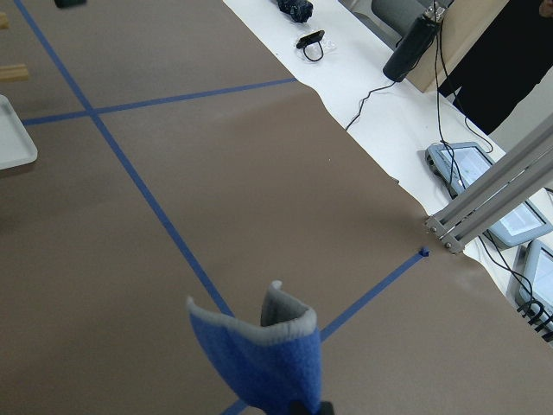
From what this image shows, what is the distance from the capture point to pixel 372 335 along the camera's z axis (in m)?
0.479

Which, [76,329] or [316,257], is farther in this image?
[316,257]

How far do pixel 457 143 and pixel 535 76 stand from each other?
0.546 meters

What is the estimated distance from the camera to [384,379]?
0.449 meters

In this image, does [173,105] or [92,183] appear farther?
[173,105]

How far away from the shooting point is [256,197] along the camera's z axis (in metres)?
0.544

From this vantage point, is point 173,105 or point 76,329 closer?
point 76,329

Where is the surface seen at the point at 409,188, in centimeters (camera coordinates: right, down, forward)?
(29.5, -4.0, 89.0)

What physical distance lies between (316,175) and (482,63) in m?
1.074

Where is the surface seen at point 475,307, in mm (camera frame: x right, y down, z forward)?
(287, 147, 579)

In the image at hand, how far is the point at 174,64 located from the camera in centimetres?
65.6

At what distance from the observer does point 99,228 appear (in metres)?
0.428

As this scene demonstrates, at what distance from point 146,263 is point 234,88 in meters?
0.371

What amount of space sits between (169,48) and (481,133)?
0.997 m

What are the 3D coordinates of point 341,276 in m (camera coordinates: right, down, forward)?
(0.083, 0.091, 0.518)

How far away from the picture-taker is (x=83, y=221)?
42.6 cm

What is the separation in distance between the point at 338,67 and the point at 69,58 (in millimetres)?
751

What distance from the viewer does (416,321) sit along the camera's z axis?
520 mm

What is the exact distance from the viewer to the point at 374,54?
4.181ft

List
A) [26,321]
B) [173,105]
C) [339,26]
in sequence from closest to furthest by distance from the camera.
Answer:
1. [26,321]
2. [173,105]
3. [339,26]

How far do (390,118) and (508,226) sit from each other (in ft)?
1.263

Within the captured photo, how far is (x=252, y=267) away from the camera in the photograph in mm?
473

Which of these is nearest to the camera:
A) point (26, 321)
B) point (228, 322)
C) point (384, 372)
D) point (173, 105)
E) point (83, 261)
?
point (228, 322)
